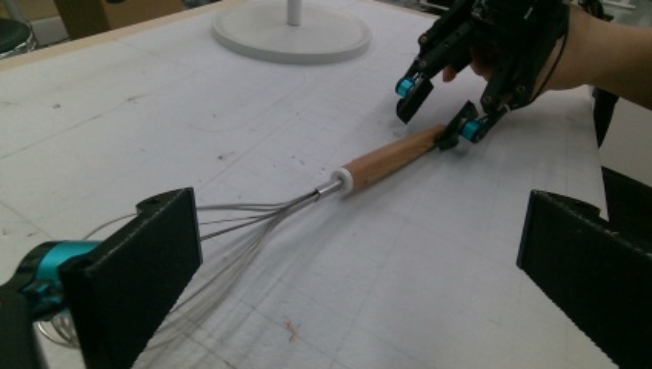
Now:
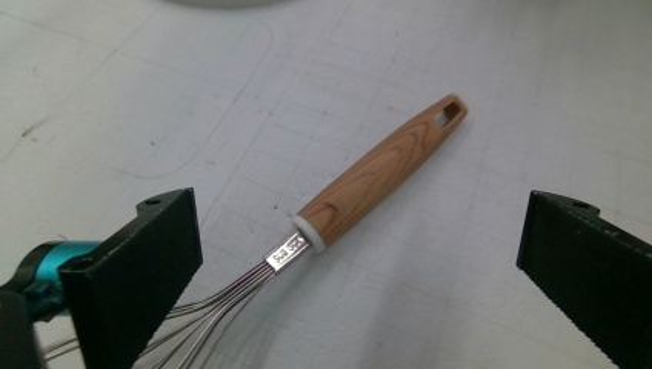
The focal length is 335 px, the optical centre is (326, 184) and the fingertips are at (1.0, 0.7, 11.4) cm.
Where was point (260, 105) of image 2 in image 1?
[291, 108]
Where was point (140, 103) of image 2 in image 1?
[210, 96]
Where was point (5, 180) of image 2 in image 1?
[111, 118]
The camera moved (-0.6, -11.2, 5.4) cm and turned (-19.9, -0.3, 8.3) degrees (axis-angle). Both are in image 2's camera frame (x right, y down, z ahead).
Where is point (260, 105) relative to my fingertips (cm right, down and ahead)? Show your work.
Same point in image 1: (291, 108)
Lens distortion: small
Corrected for the turn = (291, 108) rotated by (19.9, 0.3, -8.3) degrees = (266, -23)
Parallax in y = -23 - 105 = -128 px
Pixels from centre = -23 - 184 = -207 px
Depth = (focal length · move down - pixels from centre · move ahead) / parallax = (335 · (-11.2) - (-207) · 5.4) / (-128) = (-3752 - (-1117.8)) / (-128) = -2634.2 / (-128) = 20.6 cm
Right of the camera = (x - centre x) · depth / focal length = (260 - 326) · 20.6 / 335 = -4.1 cm
Down from the camera = (y - centre y) · depth / focal length = (105 - 184) · 20.6 / 335 = -4.9 cm
Offset = (right, down, depth) - fingertips = (-4.1, -4.9, 20.6) - (1.0, 0.7, 11.4) = (-5.1, -5.6, 9.2) cm
Between the fingers? no
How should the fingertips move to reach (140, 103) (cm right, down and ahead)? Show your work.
Same point in image 1: (210, 96)
Lens distortion: small
Corrected for the turn = (210, 96) rotated by (19.9, 0.3, -8.3) degrees = (171, -24)
Parallax in y = -24 - 103 = -127 px
Pixels from centre = -24 - 184 = -208 px
Depth = (focal length · move down - pixels from centre · move ahead) / parallax = (335 · (-11.2) - (-208) · 5.4) / (-127) = (-3752 - (-1123.2)) / (-127) = -2628.8 / (-127) = 20.7 cm
Right of the camera = (x - centre x) · depth / focal length = (140 - 326) · 20.7 / 335 = -11.5 cm
Down from the camera = (y - centre y) · depth / focal length = (103 - 184) · 20.7 / 335 = -5.0 cm
Offset = (right, down, depth) - fingertips = (-11.5, -5.0, 20.7) - (1.0, 0.7, 11.4) = (-12.5, -5.7, 9.3) cm
Between the fingers? no
